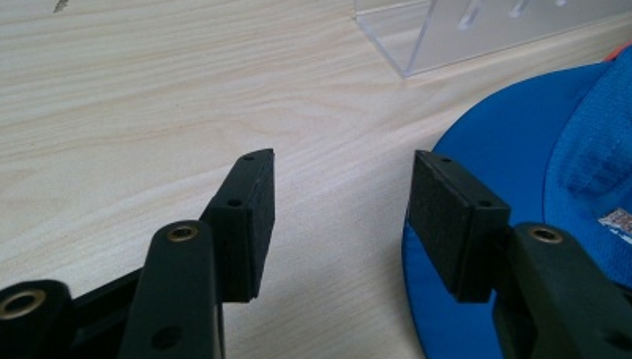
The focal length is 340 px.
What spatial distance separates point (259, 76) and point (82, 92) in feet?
0.295

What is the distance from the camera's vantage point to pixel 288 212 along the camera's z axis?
0.149 meters

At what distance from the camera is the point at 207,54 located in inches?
7.76

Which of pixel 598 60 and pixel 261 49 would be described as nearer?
pixel 261 49

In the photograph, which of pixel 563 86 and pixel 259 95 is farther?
pixel 259 95

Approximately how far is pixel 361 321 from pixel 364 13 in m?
0.195

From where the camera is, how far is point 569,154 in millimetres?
144

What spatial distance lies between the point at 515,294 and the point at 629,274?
0.360ft

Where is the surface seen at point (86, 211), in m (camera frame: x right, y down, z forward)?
(-0.095, 0.013, 0.142)

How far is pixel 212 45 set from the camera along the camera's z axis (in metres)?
0.202

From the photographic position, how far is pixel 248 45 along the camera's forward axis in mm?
205

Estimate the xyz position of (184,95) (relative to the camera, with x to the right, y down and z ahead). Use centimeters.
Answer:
(-6.9, -4.4, 17.9)

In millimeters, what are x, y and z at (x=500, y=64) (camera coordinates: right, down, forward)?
(118, -74, 217)

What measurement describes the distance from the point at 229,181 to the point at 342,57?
0.467ft

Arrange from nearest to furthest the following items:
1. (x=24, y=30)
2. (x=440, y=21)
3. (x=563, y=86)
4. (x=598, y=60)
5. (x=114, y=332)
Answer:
(x=114, y=332)
(x=563, y=86)
(x=440, y=21)
(x=24, y=30)
(x=598, y=60)

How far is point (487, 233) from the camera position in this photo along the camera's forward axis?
75 mm

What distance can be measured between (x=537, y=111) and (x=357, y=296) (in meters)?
0.103

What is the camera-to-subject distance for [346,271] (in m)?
0.138

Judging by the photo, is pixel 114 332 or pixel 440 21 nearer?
pixel 114 332

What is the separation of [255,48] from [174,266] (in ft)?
0.556

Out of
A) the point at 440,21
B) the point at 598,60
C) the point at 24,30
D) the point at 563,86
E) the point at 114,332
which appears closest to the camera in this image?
the point at 114,332

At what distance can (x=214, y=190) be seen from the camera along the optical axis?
0.152 m

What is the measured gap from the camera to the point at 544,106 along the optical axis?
0.449ft
